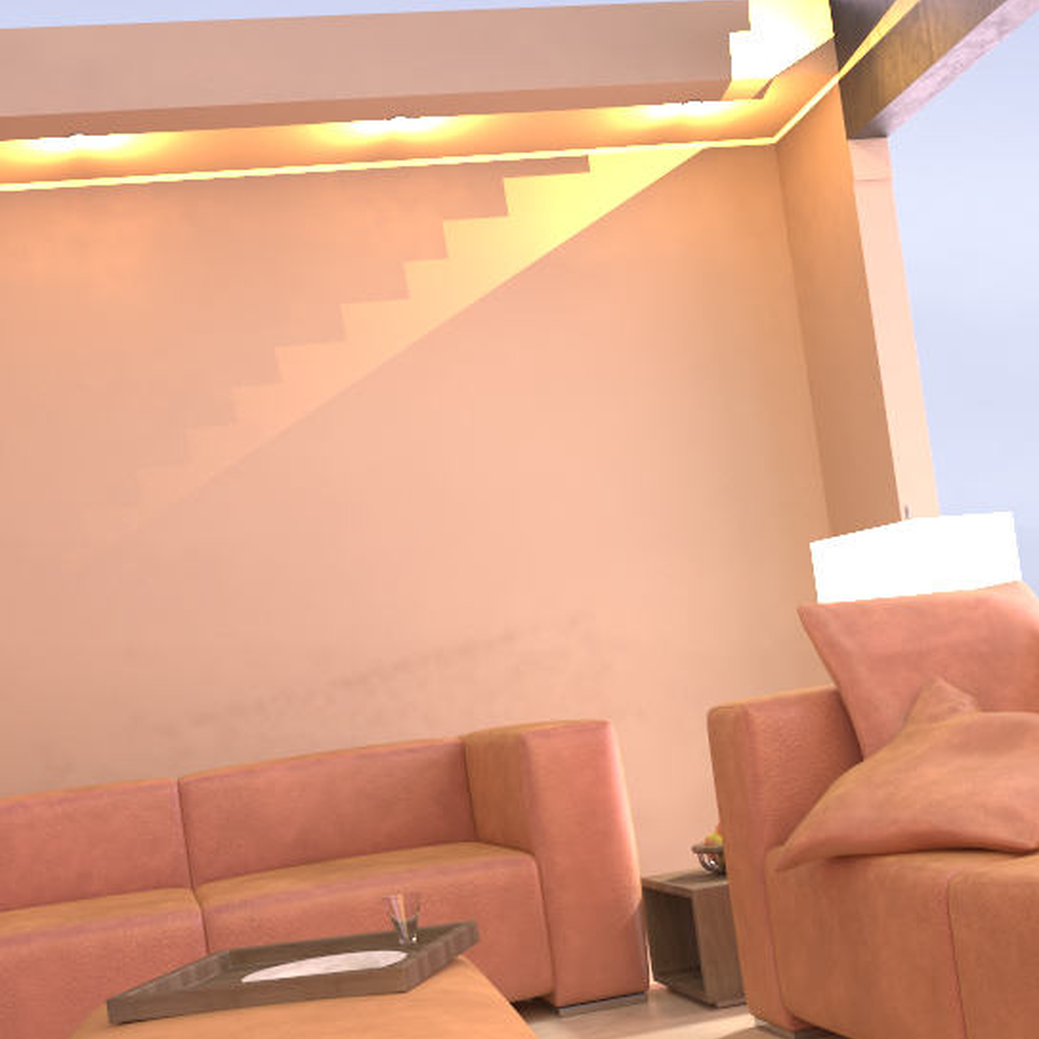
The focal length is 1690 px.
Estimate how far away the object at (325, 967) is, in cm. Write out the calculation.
Endpoints: (249, 974), (406, 955)
Real span ≈ 23.0 cm
Span in pixels = sqrt((406 - 249)^2 + (974 - 955)^2) = 158 px
Distance from the camera = focal length * real span / span in pixels = 1690 * 23.0 / 158 = 246.0 cm
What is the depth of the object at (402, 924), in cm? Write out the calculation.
Endpoints: (404, 892), (405, 949)
Real span ≈ 8.9 cm
Span in pixels = sqrt((405 - 404)^2 + (949 - 892)^2) = 57 px
Distance from the camera = focal length * real span / span in pixels = 1690 * 8.9 / 57 = 263.9 cm
